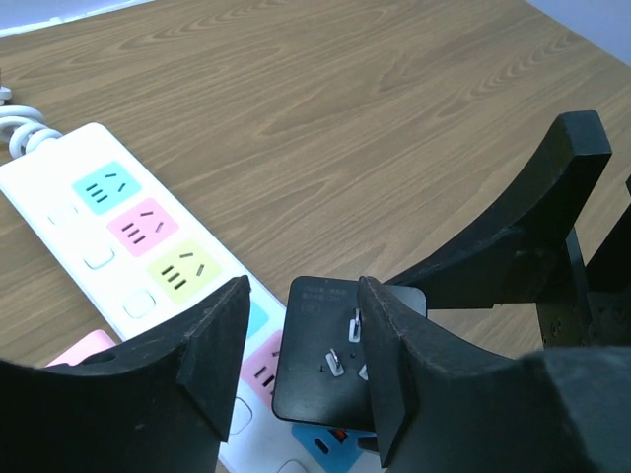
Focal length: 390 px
the white power strip located at (136, 251) left-right relation to gripper: Left.
the white power strip located at (136, 251) axial distance ahead of gripper: 62 mm.
